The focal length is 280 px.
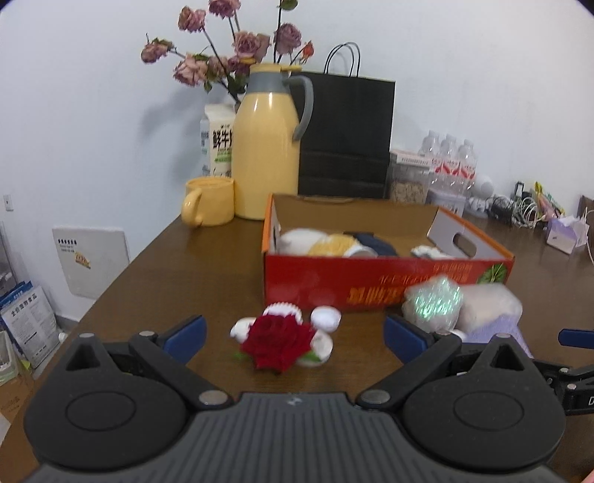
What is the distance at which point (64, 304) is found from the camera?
100.4 cm

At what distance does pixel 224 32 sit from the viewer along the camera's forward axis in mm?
586

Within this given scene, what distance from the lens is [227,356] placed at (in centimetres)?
23.2

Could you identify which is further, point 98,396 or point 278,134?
point 278,134

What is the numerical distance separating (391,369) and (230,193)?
41.8 centimetres

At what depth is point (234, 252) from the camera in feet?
1.37

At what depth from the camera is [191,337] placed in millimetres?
117

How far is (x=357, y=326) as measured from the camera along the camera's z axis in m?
0.28

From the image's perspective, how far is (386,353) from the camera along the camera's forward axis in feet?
0.80

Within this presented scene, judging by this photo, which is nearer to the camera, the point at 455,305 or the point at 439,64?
the point at 455,305

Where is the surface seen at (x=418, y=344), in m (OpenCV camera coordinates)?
(0.050, 0.039, 0.101)

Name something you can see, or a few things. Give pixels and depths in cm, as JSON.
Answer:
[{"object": "yellow jug", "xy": [267, 148], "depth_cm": 49.1}, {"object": "red open cardboard box", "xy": [386, 282], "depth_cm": 27.8}, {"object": "black paper bag", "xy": [345, 134], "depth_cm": 61.5}]

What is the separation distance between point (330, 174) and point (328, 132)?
101 millimetres

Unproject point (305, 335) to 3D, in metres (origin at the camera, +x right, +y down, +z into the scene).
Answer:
(0.008, 0.071, 0.221)

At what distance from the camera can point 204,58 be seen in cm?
50.6

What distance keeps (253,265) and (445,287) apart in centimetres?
25.0

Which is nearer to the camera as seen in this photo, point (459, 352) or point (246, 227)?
point (459, 352)

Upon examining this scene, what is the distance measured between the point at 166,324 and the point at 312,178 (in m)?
0.50
